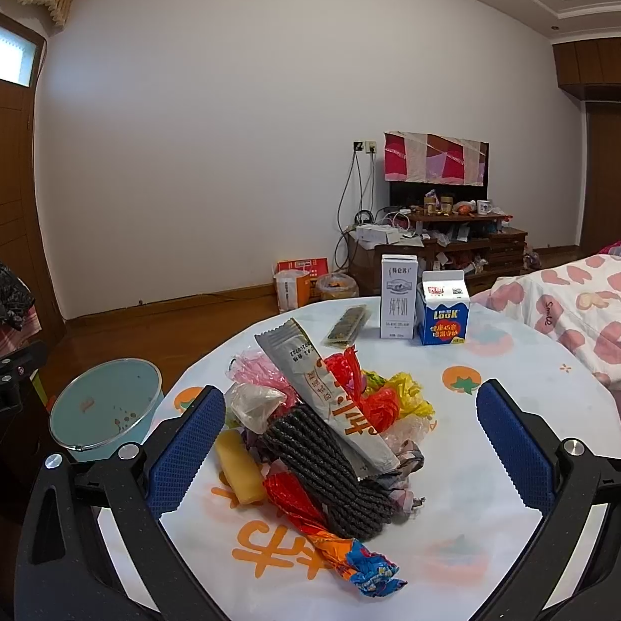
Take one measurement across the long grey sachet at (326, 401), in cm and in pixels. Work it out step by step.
True size: about 2.6 cm
Endpoints: (314, 411), (343, 389)
Size in the image = sqrt((343 - 314)^2 + (411 - 389)^2) = 36 px
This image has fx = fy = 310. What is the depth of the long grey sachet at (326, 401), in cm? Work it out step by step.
Distance = focal length * true size / size in the image = 310 * 2.6 / 36 = 22.4 cm
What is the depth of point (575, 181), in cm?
294.5
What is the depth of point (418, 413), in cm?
29.3
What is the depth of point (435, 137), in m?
2.006
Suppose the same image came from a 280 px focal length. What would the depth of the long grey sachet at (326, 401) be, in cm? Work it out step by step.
Distance = focal length * true size / size in the image = 280 * 2.6 / 36 = 20.2 cm
